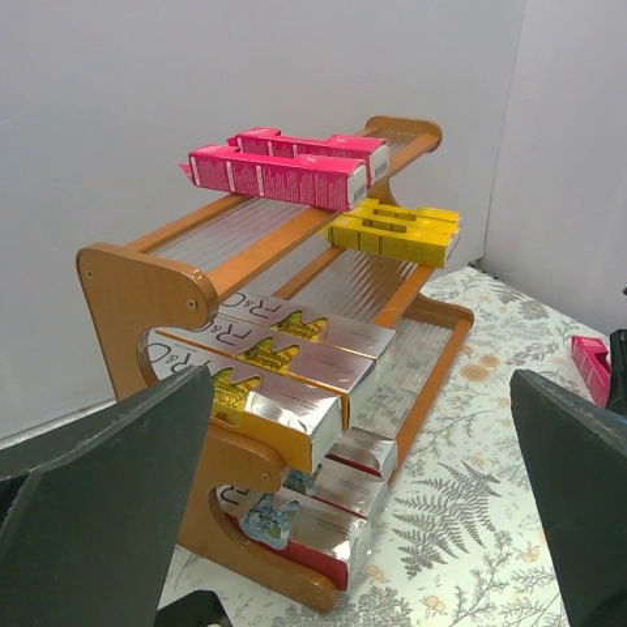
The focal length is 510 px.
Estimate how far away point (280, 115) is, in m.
0.645
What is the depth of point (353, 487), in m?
0.470
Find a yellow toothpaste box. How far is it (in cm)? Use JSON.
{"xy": [294, 417], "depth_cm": 35.5}
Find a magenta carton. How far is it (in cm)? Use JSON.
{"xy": [306, 179], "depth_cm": 42.4}
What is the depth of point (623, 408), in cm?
56.7
